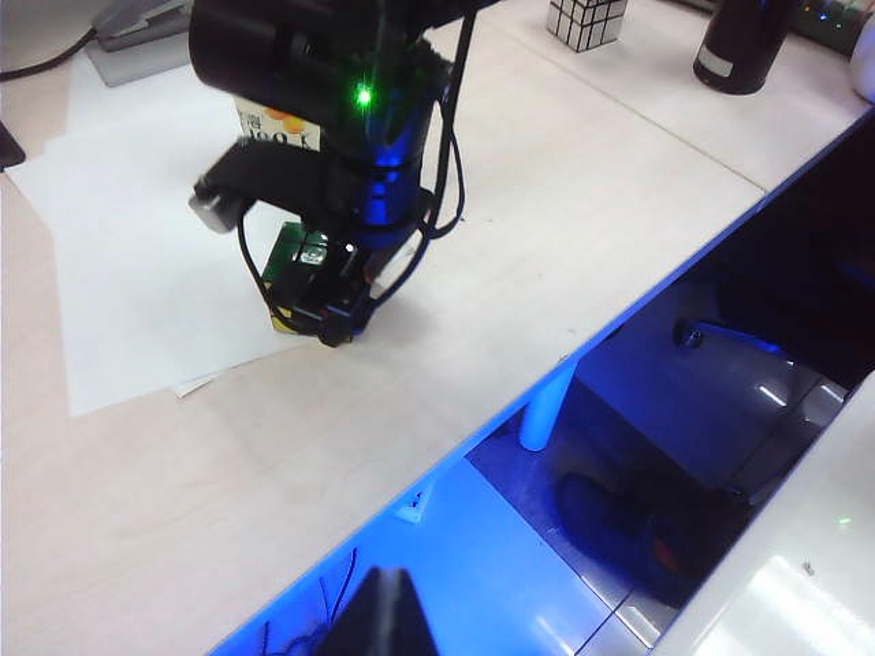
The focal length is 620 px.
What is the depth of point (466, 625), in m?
1.06
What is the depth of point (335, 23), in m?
0.26
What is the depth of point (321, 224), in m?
0.35
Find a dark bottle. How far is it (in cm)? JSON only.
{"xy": [745, 47], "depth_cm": 60.1}
